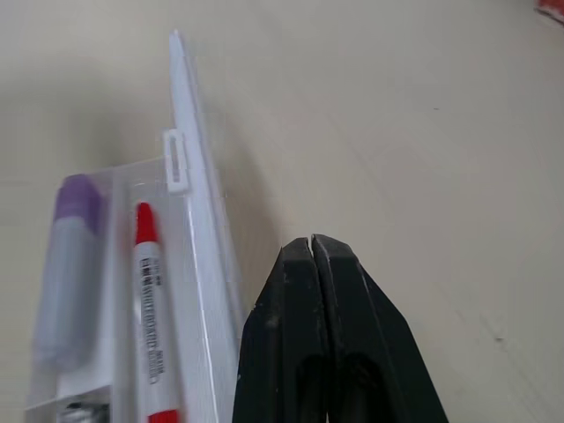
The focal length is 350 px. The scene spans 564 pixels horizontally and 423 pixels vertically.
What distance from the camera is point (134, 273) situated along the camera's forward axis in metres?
0.203

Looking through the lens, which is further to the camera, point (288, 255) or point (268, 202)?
point (268, 202)

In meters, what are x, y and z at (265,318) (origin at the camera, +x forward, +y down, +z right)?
(0.065, 0.020, -0.002)

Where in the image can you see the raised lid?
[201, 229]

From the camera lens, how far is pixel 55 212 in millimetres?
209

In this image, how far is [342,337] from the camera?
61mm

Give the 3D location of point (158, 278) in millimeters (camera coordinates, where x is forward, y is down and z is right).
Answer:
(197, 38, -68)

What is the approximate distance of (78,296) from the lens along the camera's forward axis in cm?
18.8

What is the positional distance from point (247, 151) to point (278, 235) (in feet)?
0.257

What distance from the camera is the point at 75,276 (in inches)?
7.53

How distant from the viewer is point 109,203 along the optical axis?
0.236m

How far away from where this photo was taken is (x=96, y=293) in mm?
197

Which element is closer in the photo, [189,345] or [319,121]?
[189,345]

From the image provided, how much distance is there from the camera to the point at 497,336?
0.188 m

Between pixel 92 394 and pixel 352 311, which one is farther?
pixel 92 394

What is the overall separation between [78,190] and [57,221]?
0.024 metres

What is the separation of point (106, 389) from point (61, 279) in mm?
62
